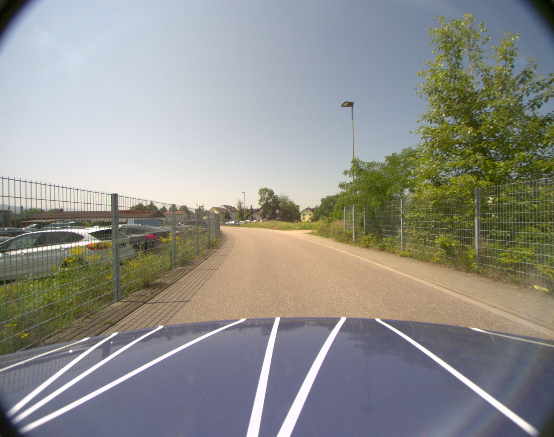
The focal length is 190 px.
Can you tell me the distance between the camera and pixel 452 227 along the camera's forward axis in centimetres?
533

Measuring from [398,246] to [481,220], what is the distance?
265cm

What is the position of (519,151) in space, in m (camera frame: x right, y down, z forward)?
(5.77, -1.65, 4.65)

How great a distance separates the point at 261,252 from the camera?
32.3 feet

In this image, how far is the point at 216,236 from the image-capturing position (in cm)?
1434

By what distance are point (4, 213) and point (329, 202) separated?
76743 millimetres

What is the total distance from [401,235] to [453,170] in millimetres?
2618

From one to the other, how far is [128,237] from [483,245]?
880 centimetres

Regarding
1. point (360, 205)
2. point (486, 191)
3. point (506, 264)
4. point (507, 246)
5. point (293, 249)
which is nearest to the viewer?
point (506, 264)

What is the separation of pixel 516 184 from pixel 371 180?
155 inches

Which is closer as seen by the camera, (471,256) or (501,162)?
(471,256)

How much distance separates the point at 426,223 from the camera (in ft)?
21.9

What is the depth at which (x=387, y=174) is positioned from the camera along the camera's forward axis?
841 cm

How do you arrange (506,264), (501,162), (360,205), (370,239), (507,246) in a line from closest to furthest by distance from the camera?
1. (506,264)
2. (507,246)
3. (501,162)
4. (360,205)
5. (370,239)

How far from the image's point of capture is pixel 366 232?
9.68 metres

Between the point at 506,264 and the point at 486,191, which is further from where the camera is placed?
the point at 486,191

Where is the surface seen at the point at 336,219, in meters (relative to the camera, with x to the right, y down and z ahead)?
(5.31, -0.10, 17.52)

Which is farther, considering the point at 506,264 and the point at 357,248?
the point at 357,248

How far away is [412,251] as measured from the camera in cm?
693

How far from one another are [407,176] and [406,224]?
12.2ft

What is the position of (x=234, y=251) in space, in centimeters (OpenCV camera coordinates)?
(-234, 168, 1043)

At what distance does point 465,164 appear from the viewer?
5692 millimetres

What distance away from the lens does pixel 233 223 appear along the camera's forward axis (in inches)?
2032
